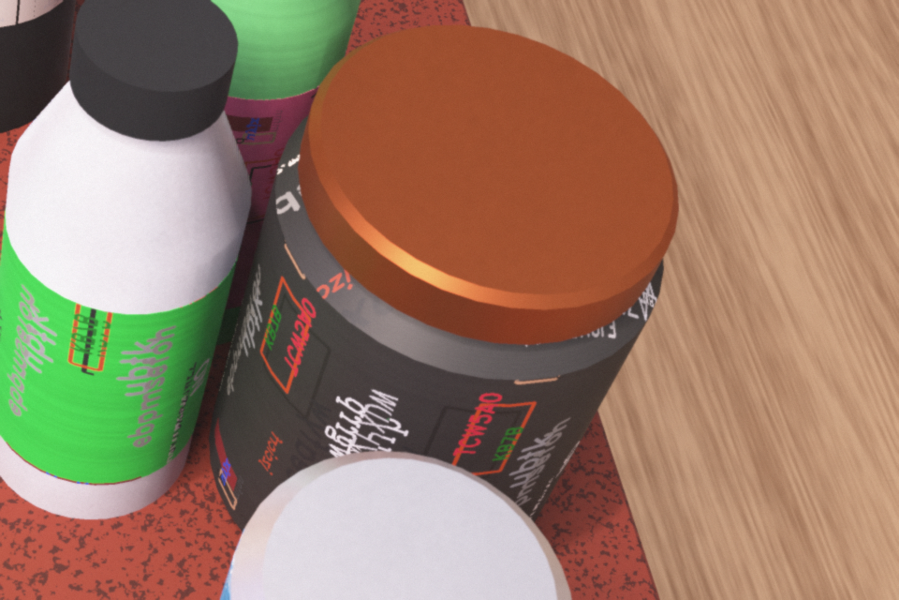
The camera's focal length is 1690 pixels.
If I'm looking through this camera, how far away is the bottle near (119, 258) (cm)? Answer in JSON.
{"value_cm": 32.6}
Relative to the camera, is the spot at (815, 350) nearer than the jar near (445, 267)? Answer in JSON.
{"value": false}
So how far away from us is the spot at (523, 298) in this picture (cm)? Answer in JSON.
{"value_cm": 31.7}
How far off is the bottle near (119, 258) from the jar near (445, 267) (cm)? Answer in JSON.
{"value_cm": 6.4}
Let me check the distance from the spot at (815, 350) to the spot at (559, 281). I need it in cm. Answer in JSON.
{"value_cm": 113.7}
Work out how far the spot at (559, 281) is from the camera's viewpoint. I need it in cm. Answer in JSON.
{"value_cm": 32.1}
